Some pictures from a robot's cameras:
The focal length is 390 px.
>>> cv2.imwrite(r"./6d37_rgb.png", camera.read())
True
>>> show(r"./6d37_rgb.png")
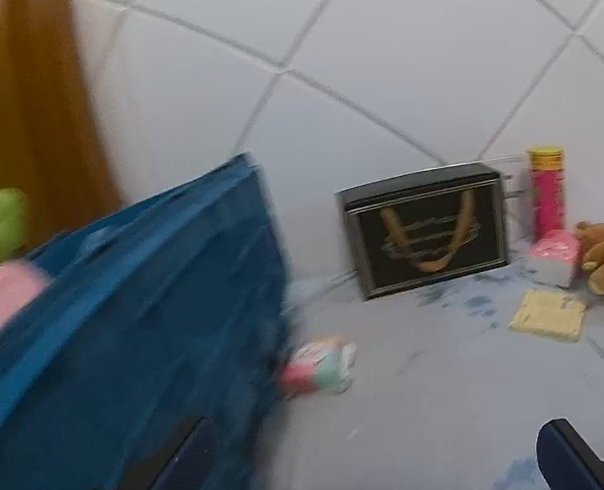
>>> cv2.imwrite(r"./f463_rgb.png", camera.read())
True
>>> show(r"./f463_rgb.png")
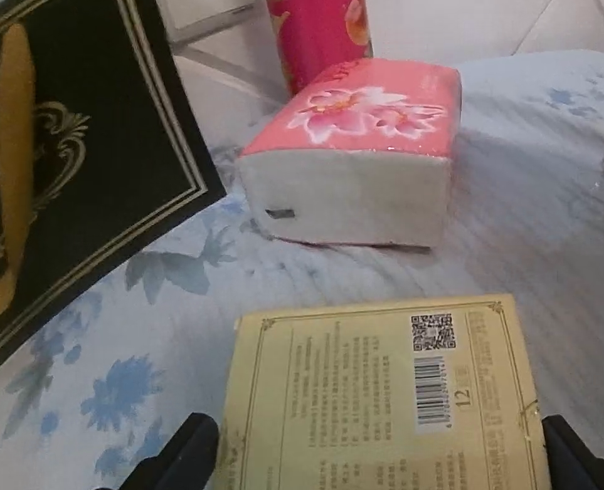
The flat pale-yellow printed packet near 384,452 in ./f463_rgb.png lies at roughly 9 centimeters from the camera.
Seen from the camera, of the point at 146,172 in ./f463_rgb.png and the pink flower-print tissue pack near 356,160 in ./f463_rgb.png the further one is the point at 146,172 in ./f463_rgb.png.
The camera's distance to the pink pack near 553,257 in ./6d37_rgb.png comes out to 51 centimeters.
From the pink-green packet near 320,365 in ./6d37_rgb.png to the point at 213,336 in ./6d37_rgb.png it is 21 centimeters.
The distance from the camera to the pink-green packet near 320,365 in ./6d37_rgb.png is 48 centimeters.
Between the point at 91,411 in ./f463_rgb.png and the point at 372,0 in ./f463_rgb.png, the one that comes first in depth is the point at 91,411 in ./f463_rgb.png.
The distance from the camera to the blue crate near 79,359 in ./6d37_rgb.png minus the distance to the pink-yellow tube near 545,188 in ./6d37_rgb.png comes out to -42 centimeters.
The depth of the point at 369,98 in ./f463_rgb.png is 16 centimeters.
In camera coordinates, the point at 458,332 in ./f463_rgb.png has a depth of 12 centimeters.
